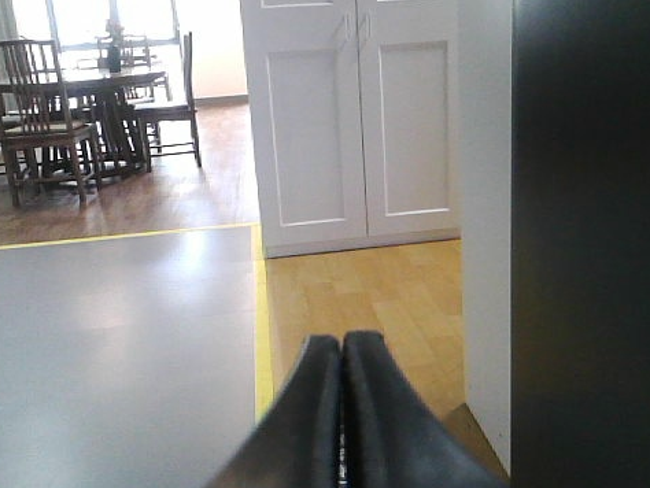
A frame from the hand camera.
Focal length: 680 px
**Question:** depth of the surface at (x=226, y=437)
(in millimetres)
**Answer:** 1664 millimetres.

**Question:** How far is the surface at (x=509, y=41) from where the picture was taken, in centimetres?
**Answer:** 116.0 centimetres.

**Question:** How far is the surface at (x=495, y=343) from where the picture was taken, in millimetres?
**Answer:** 1427 millimetres.

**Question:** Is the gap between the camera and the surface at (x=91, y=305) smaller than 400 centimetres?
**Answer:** Yes.

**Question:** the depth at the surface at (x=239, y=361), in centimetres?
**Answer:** 197.4 centimetres.

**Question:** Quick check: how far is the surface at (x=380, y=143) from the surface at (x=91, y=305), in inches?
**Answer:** 48.2 inches.

